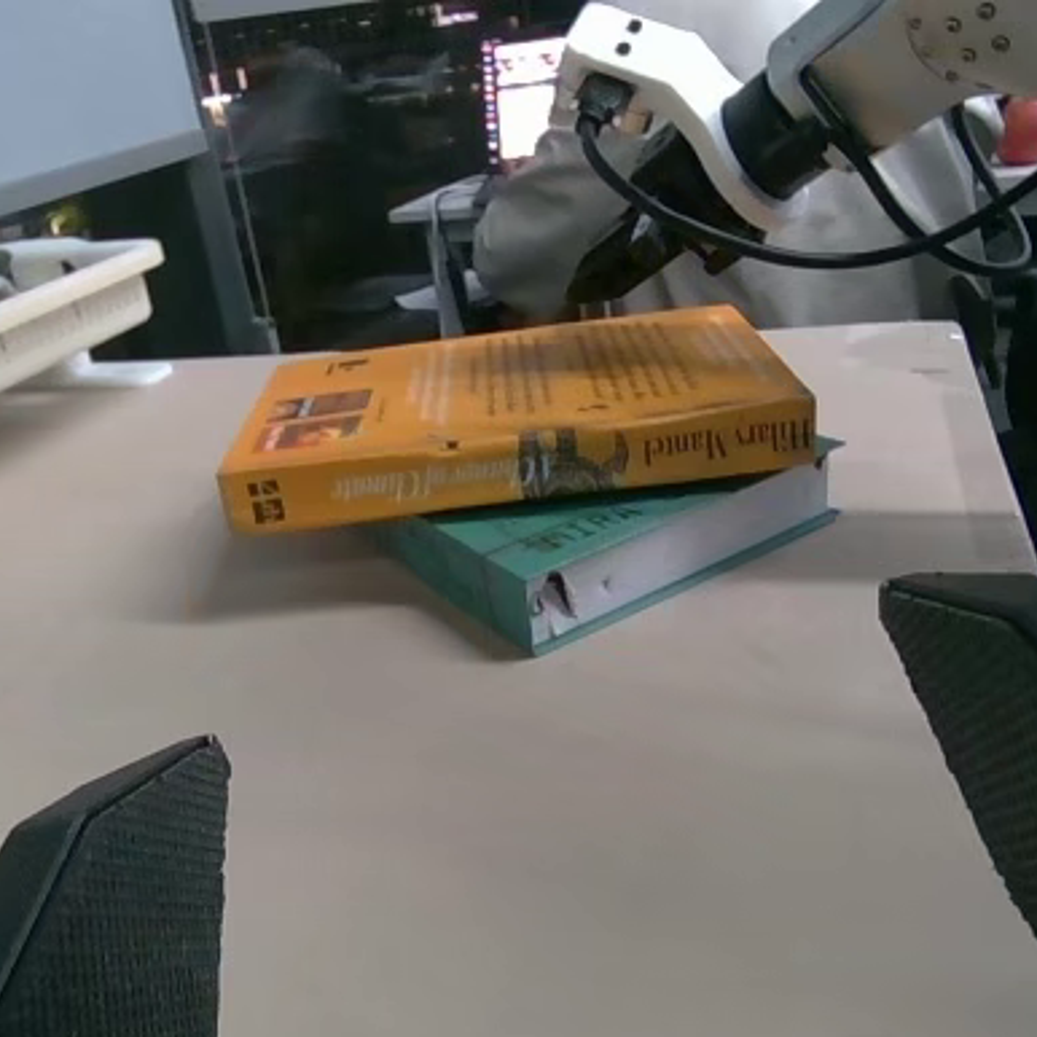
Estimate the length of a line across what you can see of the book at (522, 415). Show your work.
Actual span ≈ 22.5 cm
Endpoints: (228, 451), (799, 383)
Apparent span = √((799 − 228)² + (451 − 383)²) = 575 px
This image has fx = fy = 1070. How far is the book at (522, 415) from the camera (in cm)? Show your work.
Distance from the camera = focal length × actual span ÷ apparent span = 1070 × 22.5 ÷ 575 = 41.9 cm
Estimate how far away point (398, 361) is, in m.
0.52
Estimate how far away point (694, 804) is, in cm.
29.7
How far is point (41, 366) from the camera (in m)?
0.61
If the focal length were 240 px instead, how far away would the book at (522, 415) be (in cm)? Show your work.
Distance from the camera = focal length × actual span ÷ apparent span = 240 × 22.5 ÷ 575 = 9.4 cm
